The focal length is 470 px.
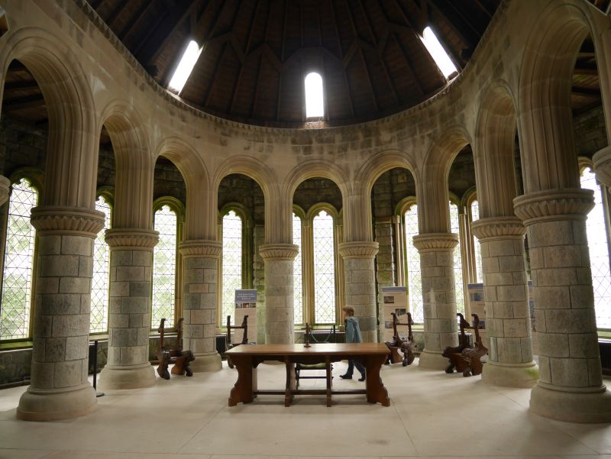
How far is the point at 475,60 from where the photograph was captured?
951 centimetres

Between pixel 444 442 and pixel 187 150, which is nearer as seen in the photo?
pixel 444 442

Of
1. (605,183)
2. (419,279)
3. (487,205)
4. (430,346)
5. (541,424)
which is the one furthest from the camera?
(419,279)

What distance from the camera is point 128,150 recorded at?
9969 mm

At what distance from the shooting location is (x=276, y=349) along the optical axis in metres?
7.68

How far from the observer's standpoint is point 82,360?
24.3 ft

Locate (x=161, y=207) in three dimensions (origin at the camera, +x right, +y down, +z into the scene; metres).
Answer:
(-4.63, -0.71, 15.00)

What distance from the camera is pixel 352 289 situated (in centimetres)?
1245

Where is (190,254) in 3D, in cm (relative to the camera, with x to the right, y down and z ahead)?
(-289, 63, 1173)

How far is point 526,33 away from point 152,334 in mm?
12124

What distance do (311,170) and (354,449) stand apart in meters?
9.01

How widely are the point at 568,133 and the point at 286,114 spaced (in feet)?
27.8

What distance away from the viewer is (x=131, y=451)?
540 cm

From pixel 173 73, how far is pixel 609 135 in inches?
377

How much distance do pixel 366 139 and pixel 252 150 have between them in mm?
3209

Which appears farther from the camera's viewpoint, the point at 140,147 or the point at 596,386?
the point at 140,147

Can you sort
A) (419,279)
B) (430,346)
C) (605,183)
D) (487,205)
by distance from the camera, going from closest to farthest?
(605,183) < (487,205) < (430,346) < (419,279)

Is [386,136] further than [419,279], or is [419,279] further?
[419,279]

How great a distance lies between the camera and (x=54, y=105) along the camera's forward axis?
301 inches

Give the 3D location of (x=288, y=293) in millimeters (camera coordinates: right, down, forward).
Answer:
(-465, 1735, 12609)

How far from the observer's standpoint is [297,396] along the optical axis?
8102mm

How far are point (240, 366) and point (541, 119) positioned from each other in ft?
19.9

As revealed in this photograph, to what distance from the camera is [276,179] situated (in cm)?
1304
